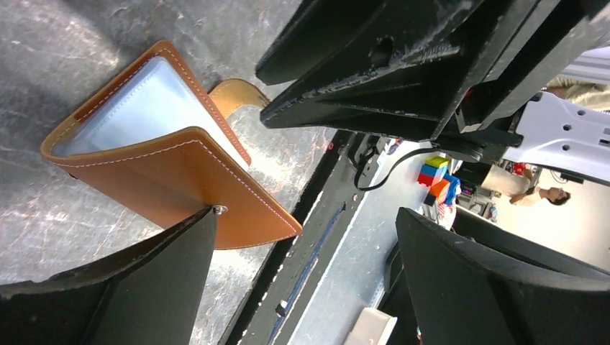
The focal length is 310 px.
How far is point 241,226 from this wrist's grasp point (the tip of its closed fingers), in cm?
3.9

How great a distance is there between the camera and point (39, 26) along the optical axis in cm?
11.9

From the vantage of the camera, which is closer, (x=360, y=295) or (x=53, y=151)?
(x=53, y=151)

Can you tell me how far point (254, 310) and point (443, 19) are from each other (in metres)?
0.323

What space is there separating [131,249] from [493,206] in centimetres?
463.4

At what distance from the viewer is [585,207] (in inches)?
133.30

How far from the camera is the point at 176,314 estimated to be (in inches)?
4.04

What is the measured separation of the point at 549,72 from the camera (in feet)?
0.293

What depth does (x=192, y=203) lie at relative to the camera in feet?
0.474

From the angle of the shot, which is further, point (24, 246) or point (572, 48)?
point (24, 246)

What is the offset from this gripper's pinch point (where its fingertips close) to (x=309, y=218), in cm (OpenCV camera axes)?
(0.1, 3.1, 19.7)

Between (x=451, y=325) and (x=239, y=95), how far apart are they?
0.568ft

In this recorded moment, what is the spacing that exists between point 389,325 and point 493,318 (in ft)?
2.109

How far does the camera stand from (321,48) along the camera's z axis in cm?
14.0

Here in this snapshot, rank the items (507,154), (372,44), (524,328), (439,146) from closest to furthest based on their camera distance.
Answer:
(524,328)
(372,44)
(507,154)
(439,146)

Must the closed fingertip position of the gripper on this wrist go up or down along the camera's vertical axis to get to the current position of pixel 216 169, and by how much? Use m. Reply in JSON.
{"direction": "up", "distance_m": 0.020}

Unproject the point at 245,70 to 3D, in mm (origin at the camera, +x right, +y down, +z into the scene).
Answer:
(-43, -68, 206)

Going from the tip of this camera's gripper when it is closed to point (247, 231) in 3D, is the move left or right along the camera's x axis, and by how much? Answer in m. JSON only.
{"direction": "left", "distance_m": 0.032}

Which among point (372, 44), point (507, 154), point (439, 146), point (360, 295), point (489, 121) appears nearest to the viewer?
point (372, 44)

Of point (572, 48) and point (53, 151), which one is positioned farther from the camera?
point (53, 151)

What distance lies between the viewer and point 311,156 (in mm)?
308

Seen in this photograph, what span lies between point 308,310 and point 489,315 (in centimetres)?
39.6

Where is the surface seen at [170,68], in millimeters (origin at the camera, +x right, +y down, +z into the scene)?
(-71, -53, 157)

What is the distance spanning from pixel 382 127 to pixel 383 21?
60mm

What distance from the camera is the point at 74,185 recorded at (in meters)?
0.148

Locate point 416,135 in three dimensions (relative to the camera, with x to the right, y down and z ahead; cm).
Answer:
(4.7, -1.7, 13.8)

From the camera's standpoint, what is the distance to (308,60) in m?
0.146
